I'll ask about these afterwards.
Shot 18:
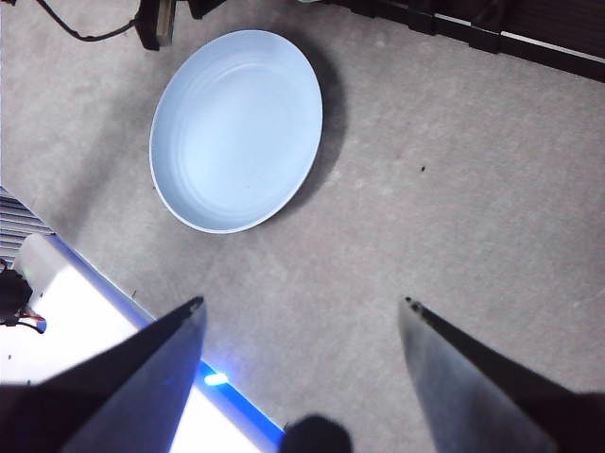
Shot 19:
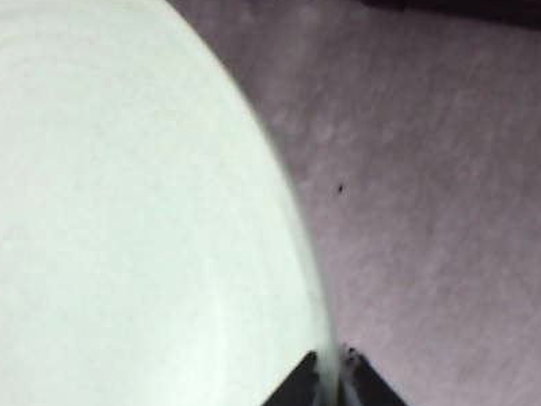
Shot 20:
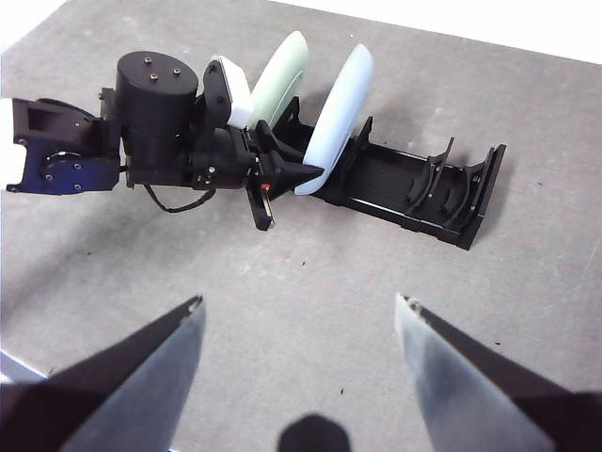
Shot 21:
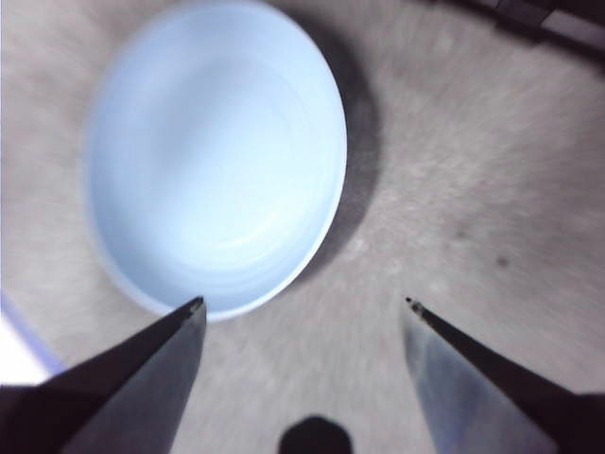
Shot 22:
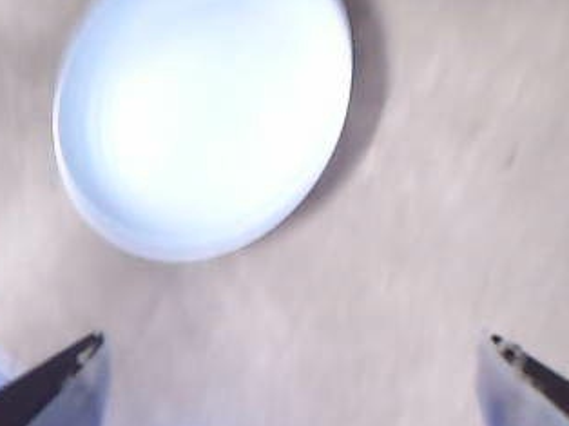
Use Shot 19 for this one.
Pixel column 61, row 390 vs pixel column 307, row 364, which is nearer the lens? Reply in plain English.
The nearer to the camera, of pixel column 61, row 390 and pixel column 307, row 364, is pixel column 307, row 364.
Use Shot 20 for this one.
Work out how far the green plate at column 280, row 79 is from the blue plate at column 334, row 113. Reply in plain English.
The straight-line distance between the green plate at column 280, row 79 and the blue plate at column 334, row 113 is 10.0cm.
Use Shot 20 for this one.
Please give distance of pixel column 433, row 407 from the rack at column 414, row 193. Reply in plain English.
Taking depth into account, pixel column 433, row 407 and the rack at column 414, row 193 are 49.7cm apart.
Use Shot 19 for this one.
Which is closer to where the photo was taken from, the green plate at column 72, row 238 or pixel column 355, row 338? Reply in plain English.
Of the green plate at column 72, row 238 and pixel column 355, row 338, the shallower in depth is the green plate at column 72, row 238.
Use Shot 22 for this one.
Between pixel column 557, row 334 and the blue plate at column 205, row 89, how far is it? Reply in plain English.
Taking depth into account, the blue plate at column 205, row 89 and pixel column 557, row 334 are 25.1cm apart.
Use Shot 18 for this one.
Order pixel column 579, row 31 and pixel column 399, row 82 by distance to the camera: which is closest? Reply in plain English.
Between pixel column 399, row 82 and pixel column 579, row 31, the nearer to the camera turns out to be pixel column 579, row 31.
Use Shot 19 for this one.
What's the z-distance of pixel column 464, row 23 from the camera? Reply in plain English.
The depth of pixel column 464, row 23 is 32.6cm.
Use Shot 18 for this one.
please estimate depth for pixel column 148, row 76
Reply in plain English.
Looking through the camera, pixel column 148, row 76 is about 50.3cm away.
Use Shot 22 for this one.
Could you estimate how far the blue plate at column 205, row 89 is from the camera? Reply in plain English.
The estimated depth of the blue plate at column 205, row 89 from the camera is 50.4cm.
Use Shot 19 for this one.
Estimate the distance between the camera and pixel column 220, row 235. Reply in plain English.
Pixel column 220, row 235 sits 15.7cm from the camera.
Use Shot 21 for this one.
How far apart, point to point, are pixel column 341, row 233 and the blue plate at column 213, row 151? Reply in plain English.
Between pixel column 341, row 233 and the blue plate at column 213, row 151, the distance is 10.7cm.
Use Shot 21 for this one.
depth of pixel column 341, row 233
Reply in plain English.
The photo places pixel column 341, row 233 at a depth of 25.7cm.
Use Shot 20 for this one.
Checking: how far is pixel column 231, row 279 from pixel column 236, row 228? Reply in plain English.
A straight line from pixel column 231, row 279 to pixel column 236, row 228 would be 7.7cm long.
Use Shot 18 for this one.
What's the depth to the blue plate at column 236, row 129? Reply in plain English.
From the lens, the blue plate at column 236, row 129 is about 43.4cm away.
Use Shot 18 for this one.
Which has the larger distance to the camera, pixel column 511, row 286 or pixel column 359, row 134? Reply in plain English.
From the camera's viewpoint, the farther of pixel column 511, row 286 and pixel column 359, row 134 is pixel column 359, row 134.
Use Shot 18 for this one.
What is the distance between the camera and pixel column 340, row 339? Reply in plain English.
The depth of pixel column 340, row 339 is 36.1cm.
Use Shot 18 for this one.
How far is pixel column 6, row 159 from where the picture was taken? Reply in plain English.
The camera depth at pixel column 6, row 159 is 60.5cm.
